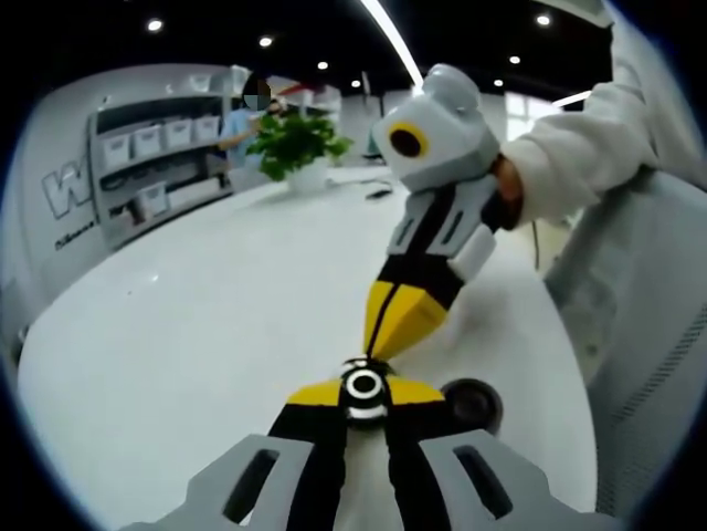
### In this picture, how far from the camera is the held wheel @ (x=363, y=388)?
It's 12.2cm away.

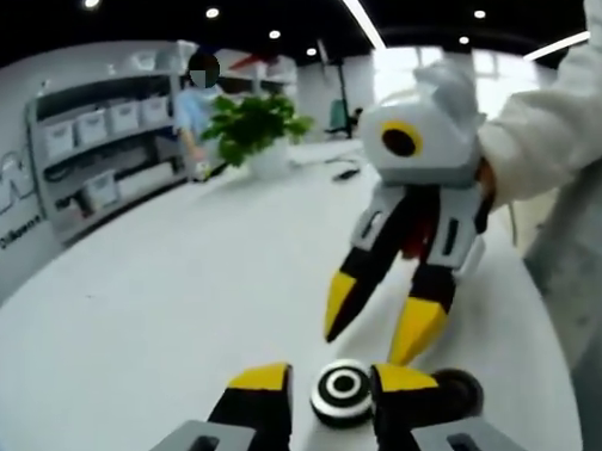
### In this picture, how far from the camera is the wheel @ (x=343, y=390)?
It's 12.0cm away.

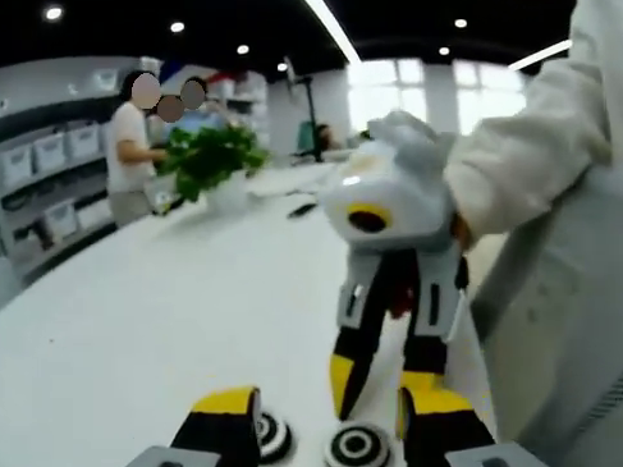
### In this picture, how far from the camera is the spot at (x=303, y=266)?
It's 41.4cm away.

